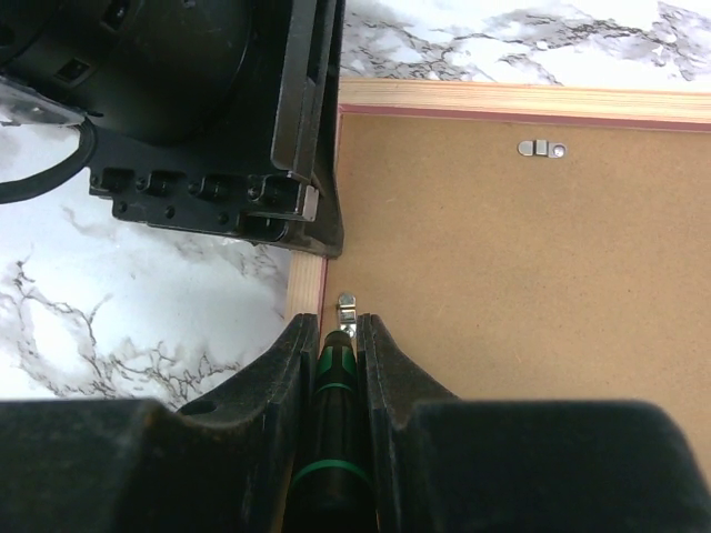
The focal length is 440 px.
nearest pick (point column 656, row 339, point column 178, row 501): Point column 178, row 501.
farther of point column 599, row 516 and the small metal clip located at column 347, row 308: The small metal clip located at column 347, row 308.
point column 212, row 27 depth value: 10.0 cm.
estimated depth of point column 669, row 408: 19.5 cm.
lens-to-point column 169, row 300 distance: 22.9 cm.
